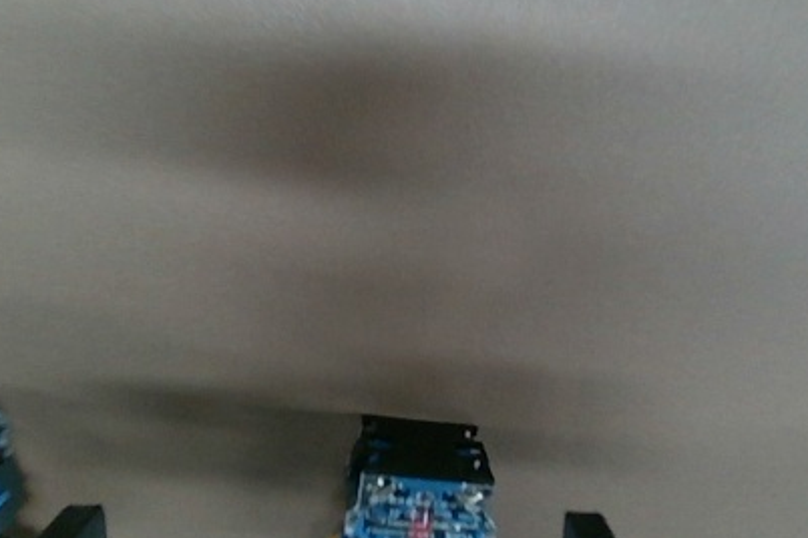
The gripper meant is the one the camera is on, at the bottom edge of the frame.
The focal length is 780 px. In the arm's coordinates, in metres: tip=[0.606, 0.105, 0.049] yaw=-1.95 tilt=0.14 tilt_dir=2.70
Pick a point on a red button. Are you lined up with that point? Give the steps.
Red button: at (411, 536)
Spot straight below the gripper: (349, 457)
Offset right in the picture ≈ 0.015 m
Offset up in the picture ≈ -0.016 m
Picture right, in the arm's axes = (cos(yaw), sin(yaw)) = (cos(-1.95), sin(-1.95)) = (-0.370, -0.929)
Picture up, in the arm's axes = (-sin(yaw), cos(yaw)) = (0.929, -0.370)
Move = offset right × picture right + offset up × picture up = 0.015 × (-0.370, -0.929) + (-0.016) × (0.929, -0.370) = (-0.020, -0.008) m
New position = tip + move = (0.606, 0.105) + (-0.020, -0.008) = (0.586, 0.097) m
Distance to move = √((-0.020)² + (-0.008)²) = 0.022 m
Lined up (within 0.02 m)? 0.022 ≥ 0.02, so no
